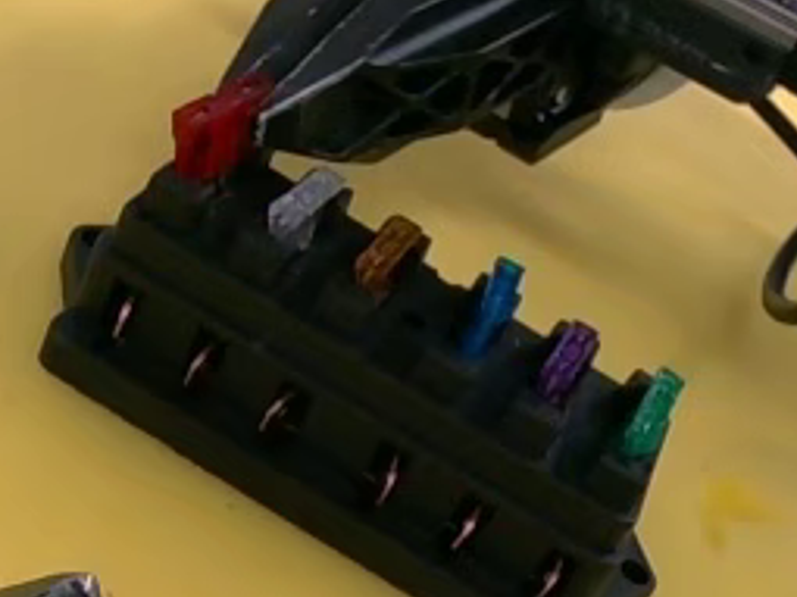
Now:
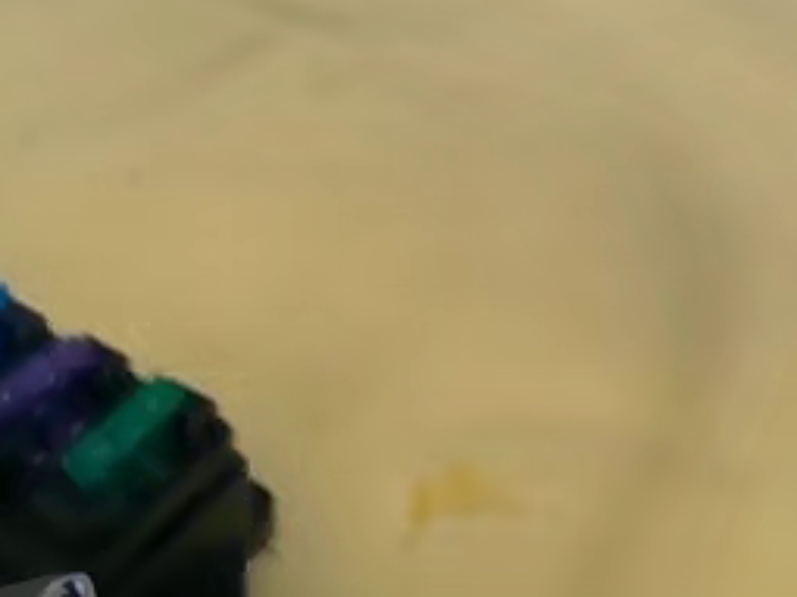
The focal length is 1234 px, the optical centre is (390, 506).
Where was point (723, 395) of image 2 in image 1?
out of view
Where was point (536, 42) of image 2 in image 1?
hidden
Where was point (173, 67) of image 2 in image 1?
hidden
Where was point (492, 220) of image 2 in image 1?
[651, 245]
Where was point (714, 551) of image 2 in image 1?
out of view
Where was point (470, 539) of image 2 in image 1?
[748, 526]
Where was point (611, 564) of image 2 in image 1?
out of view
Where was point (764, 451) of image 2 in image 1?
out of view
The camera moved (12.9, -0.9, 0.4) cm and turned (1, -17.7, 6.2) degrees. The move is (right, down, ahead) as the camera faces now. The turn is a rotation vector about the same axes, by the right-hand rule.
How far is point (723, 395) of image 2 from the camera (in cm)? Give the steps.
Match in image 1: out of view, so can't triangulate
Depth by eye ≈ 24.3 cm
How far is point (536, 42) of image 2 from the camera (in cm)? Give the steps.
Match in image 1: hidden, so can't triangulate
Depth by eye ≈ 34.6 cm
